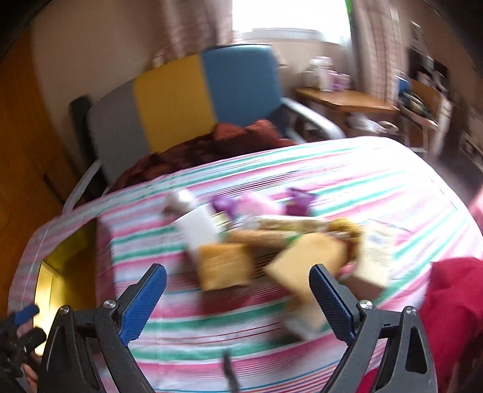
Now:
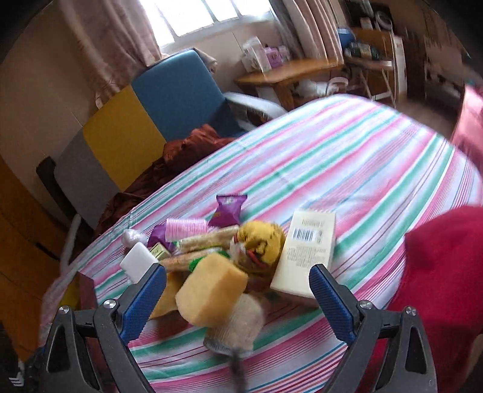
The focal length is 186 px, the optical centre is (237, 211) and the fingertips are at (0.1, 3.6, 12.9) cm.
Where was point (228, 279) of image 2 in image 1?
[339, 257]
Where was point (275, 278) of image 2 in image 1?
[358, 268]
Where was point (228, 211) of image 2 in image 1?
[301, 204]
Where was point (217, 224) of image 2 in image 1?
[289, 212]
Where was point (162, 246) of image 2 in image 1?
[227, 217]
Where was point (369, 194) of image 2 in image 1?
[409, 227]
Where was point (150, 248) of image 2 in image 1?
[210, 215]
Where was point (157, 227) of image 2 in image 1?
[218, 197]
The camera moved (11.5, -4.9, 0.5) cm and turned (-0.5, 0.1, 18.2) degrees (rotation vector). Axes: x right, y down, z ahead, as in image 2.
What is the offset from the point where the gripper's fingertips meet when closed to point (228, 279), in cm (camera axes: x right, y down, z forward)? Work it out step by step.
Same point in image 1: (339, 257)
Lens distortion: too large to triangulate
Estimated depth ~ 16.0 cm
Right of the camera ~ -0.8 cm
Down from the camera ~ 6.1 cm
From the fingertips = (right, down, depth) - fingertips = (-0.8, 6.1, 16.0) - (0.1, 3.6, 12.9) = (-0.9, 2.5, 3.1) cm
Would the fingertips close on that exact spot? no
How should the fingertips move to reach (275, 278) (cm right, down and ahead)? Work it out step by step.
Same point in image 1: (358, 268)
Lens distortion: too large to triangulate
Estimated depth ~ 17.3 cm
Right of the camera ~ 3.8 cm
Down from the camera ~ 6.6 cm
From the fingertips = (right, down, depth) - fingertips = (3.8, 6.6, 17.3) - (0.1, 3.6, 12.9) = (3.7, 3.0, 4.4) cm
Would the fingertips close on that exact spot? no
